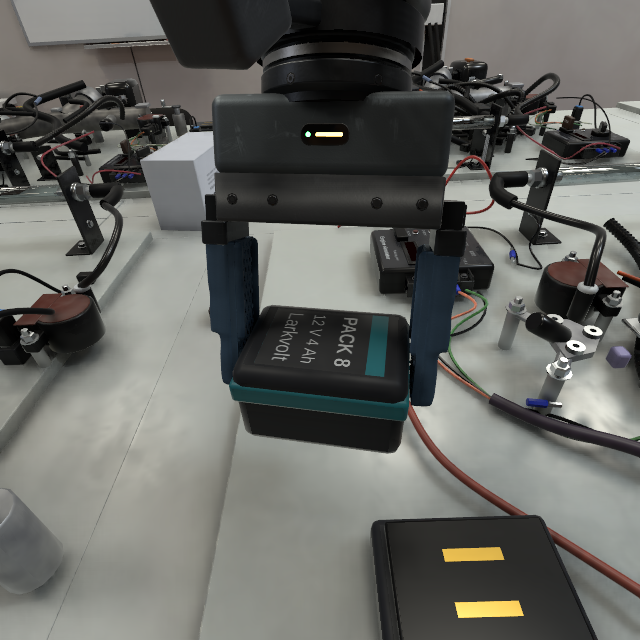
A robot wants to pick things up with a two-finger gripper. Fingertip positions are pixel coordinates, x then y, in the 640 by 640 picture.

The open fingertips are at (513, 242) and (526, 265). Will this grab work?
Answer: No

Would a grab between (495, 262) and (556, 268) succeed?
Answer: Yes

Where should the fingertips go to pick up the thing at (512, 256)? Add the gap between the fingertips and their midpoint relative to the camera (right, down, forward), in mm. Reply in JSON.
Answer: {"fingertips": [[502, 248], [544, 277]], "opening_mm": 78, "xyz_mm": [250, -72, 497]}

